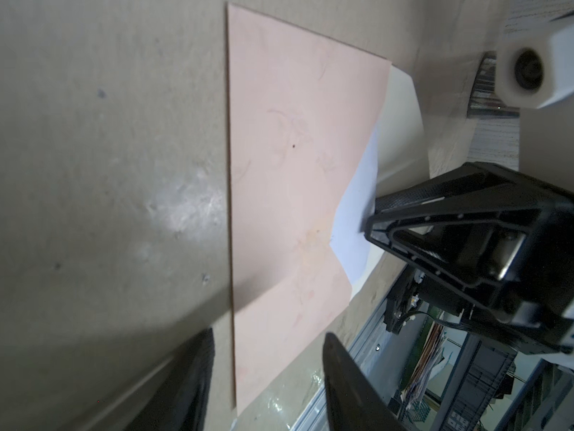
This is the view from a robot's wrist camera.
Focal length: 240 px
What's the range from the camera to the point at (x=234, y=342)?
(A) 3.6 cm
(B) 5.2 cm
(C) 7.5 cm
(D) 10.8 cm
(D)
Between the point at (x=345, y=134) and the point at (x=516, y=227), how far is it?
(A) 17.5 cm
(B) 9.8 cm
(B)
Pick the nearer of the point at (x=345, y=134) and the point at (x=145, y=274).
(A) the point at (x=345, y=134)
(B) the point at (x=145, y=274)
(B)
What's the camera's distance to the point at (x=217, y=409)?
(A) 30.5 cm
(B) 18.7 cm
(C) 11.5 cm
(C)
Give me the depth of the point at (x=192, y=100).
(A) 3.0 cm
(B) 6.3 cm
(B)
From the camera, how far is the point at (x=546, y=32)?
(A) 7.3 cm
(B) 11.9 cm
(B)
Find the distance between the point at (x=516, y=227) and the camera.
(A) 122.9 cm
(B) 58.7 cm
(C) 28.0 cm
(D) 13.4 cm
(D)
